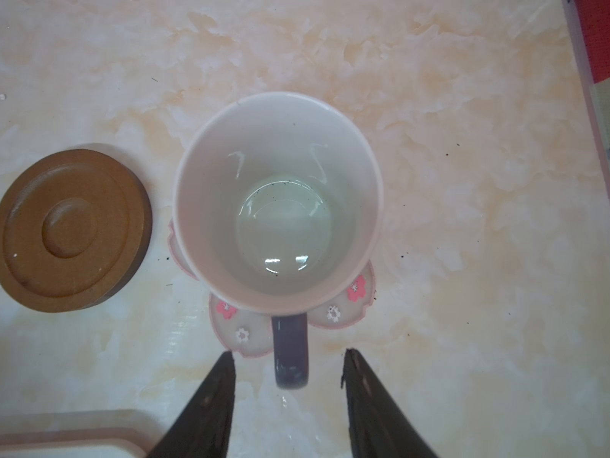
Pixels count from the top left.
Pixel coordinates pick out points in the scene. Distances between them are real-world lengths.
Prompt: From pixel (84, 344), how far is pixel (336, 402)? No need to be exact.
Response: 0.18 m

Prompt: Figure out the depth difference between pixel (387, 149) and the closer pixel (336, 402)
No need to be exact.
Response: 0.03 m

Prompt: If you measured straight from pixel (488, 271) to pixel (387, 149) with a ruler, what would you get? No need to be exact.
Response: 0.11 m

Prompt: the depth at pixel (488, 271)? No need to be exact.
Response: 0.20 m

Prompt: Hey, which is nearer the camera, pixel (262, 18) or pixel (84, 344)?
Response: pixel (84, 344)

